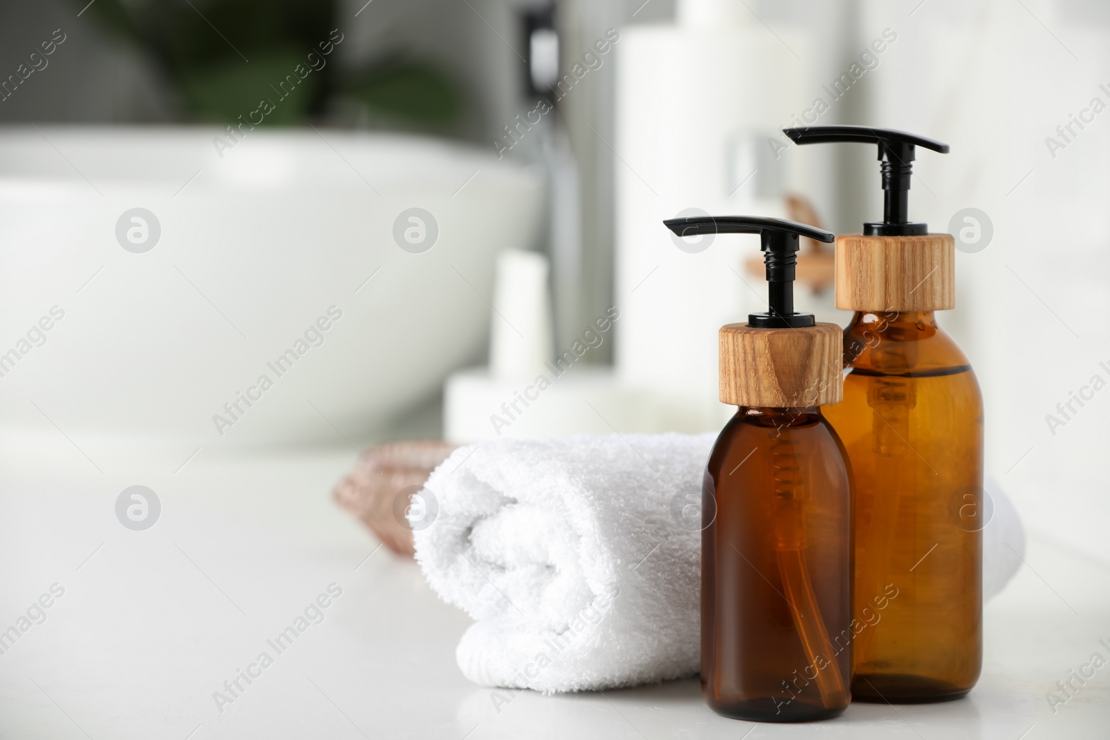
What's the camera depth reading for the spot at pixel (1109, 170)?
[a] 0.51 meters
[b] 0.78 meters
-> b
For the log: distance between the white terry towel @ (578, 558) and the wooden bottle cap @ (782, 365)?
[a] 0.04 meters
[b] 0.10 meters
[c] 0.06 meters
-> b
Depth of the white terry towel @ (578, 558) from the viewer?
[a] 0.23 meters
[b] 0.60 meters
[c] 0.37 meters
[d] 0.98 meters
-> b
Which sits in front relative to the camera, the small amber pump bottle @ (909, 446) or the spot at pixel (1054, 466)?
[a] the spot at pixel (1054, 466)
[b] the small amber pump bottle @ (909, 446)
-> b
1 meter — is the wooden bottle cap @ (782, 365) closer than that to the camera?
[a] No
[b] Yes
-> b
